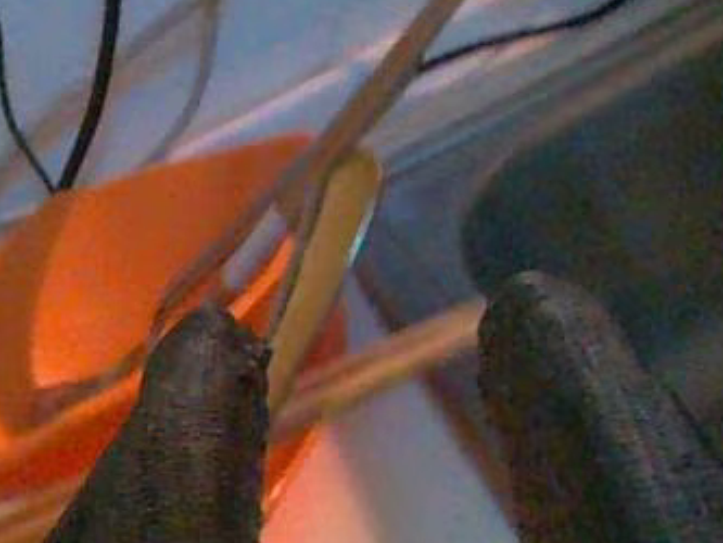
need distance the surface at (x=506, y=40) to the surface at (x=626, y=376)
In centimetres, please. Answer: approx. 41.1 centimetres
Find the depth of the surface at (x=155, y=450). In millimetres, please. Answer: approx. 72 millimetres
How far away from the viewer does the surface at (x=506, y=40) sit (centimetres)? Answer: approx. 46.4 centimetres
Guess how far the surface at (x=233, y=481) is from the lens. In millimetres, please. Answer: approx. 75 millimetres
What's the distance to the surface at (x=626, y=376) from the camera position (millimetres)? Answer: approx. 77 millimetres
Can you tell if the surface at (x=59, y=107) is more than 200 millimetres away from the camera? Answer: yes
